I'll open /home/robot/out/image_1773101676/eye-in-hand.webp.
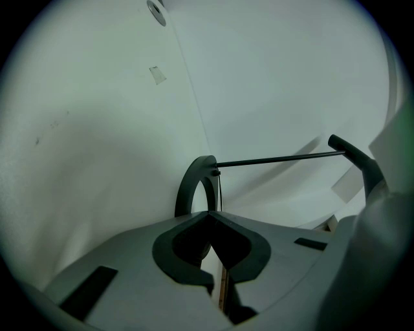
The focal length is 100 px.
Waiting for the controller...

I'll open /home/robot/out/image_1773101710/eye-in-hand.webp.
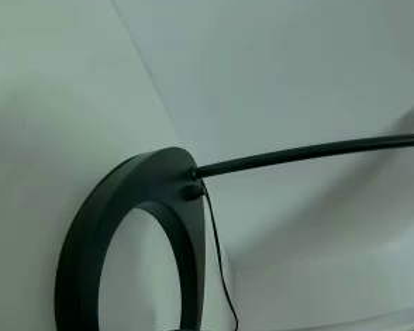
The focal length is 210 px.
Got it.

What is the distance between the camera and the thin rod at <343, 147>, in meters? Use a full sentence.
Seen from the camera, the thin rod at <343, 147> lies at a depth of 0.161 metres.

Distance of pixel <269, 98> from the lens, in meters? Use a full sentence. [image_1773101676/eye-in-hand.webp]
From where the picture was taken, pixel <269, 98> is about 0.190 metres away.

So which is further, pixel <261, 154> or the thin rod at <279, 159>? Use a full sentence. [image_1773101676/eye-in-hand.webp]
From the camera's viewpoint, the farther of pixel <261, 154> and the thin rod at <279, 159> is pixel <261, 154>.

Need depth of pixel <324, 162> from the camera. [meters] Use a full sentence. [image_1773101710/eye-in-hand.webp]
The distance between the lens and pixel <324, 162> is 0.282 metres.

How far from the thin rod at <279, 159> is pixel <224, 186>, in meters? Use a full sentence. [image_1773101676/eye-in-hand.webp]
distance from pixel <224, 186> to the thin rod at <279, 159> is roughly 0.232 metres

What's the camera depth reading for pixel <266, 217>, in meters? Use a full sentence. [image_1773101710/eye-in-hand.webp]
Relative to the camera, pixel <266, 217> sits at a depth of 0.340 metres.

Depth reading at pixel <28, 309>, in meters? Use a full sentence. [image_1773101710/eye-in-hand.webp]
The camera's distance to pixel <28, 309> comes out to 0.042 metres.

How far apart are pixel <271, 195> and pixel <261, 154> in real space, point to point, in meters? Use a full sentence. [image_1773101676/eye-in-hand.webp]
In the real scene, pixel <271, 195> and pixel <261, 154> are separated by 0.226 metres, point to point.

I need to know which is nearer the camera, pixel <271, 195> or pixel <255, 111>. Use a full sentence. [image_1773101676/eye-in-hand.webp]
Of the two, pixel <271, 195> and pixel <255, 111>, the one nearest the camera is pixel <255, 111>.

